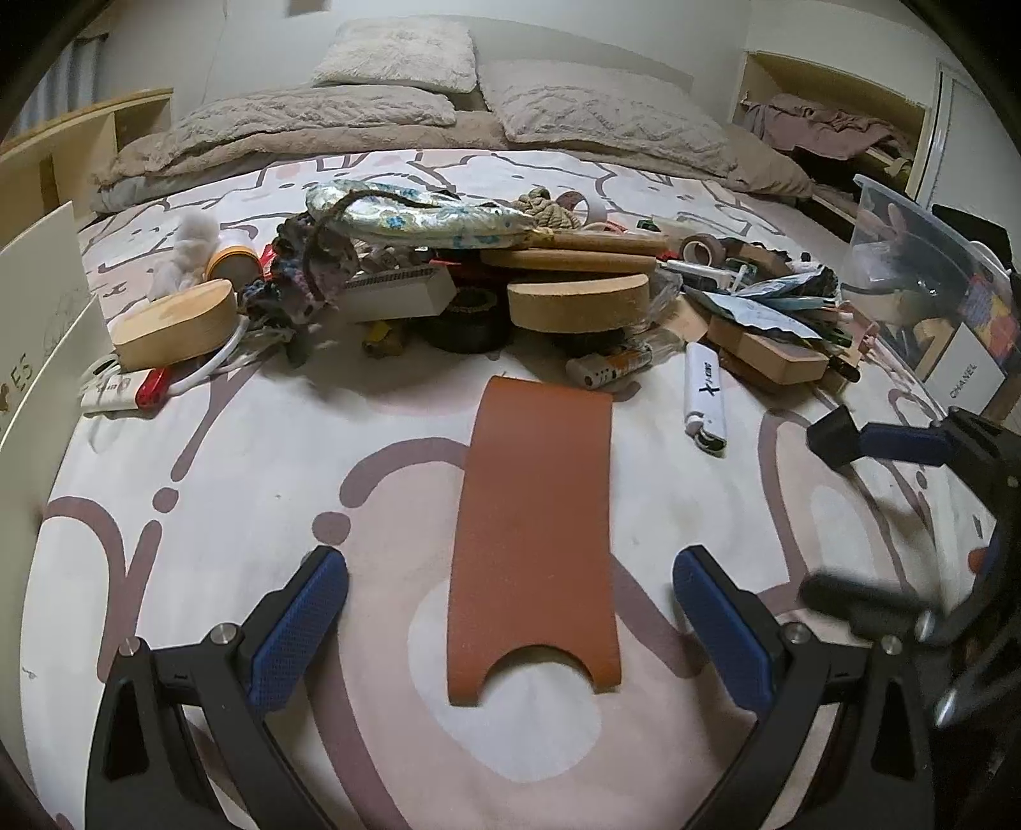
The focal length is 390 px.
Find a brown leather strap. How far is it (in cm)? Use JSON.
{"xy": [529, 578], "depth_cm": 10.1}
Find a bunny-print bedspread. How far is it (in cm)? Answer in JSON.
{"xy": [175, 517], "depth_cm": 10.7}
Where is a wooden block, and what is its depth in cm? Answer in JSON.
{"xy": [607, 304], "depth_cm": 14.7}
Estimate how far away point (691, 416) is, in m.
0.16
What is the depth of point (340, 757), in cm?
6.9
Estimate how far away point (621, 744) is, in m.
0.08
